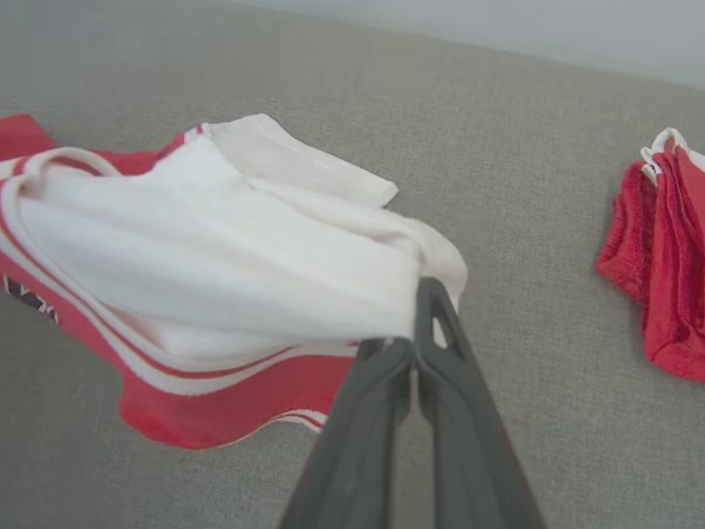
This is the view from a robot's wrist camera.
Between the spot at 357,72 and the spot at 180,469, the more distant from the lens is the spot at 357,72.
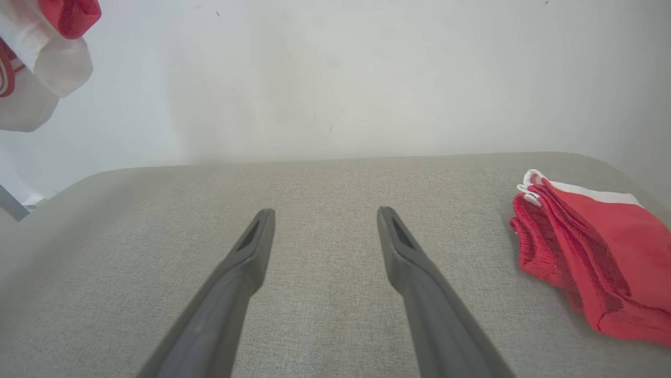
Between the spot at 134,189 and the spot at 485,192, the more distant from the lens is the spot at 134,189.
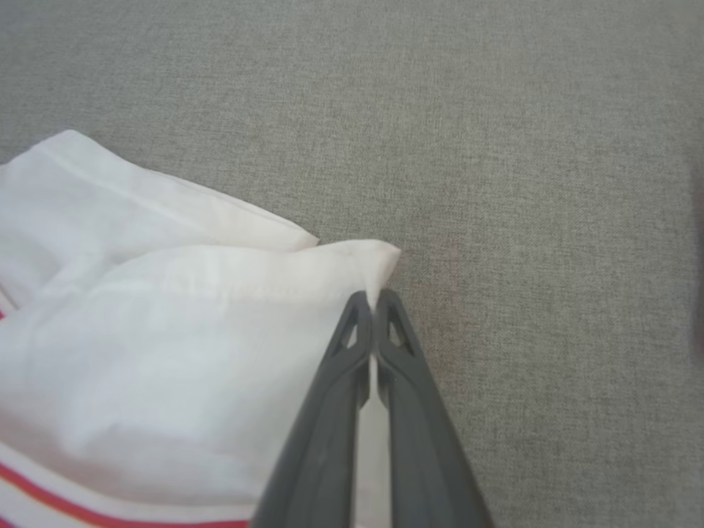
Between the spot at 574,303 and the spot at 233,81, the more distant from the lens is the spot at 233,81.
